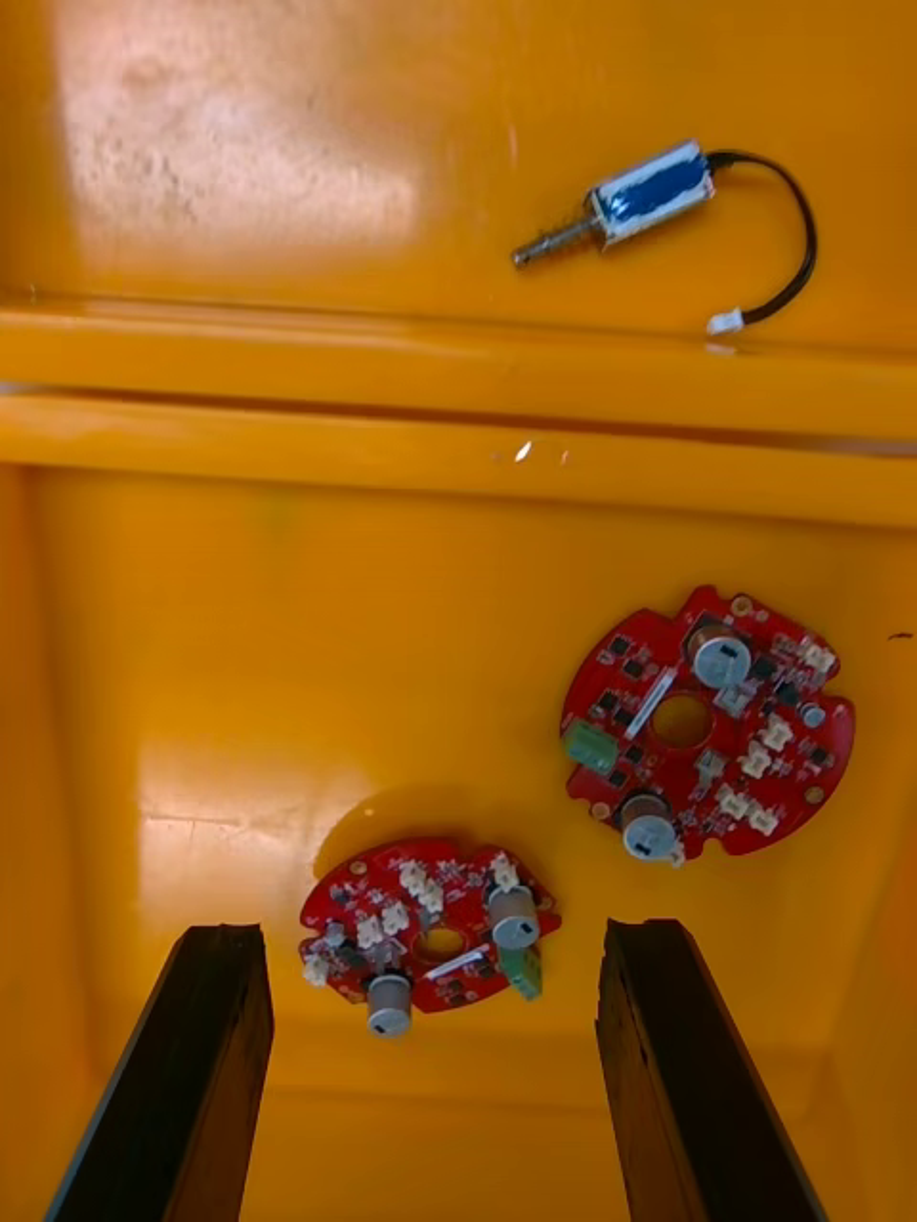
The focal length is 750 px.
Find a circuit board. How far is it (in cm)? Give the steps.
Pixel: (759, 739)
Edge pixels: (615, 827), (802, 627)
Size in pixels = √((802 - 615)² + (827 - 627)²) = 274 px
Actual size ≈ 9.0 cm
Distance from the camera = focal length · actual size / size in pixels = 750 · 9.0 / 274 = 24.6 cm
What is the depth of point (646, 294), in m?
0.212
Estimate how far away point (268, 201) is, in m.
0.207
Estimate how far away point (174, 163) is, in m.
0.204
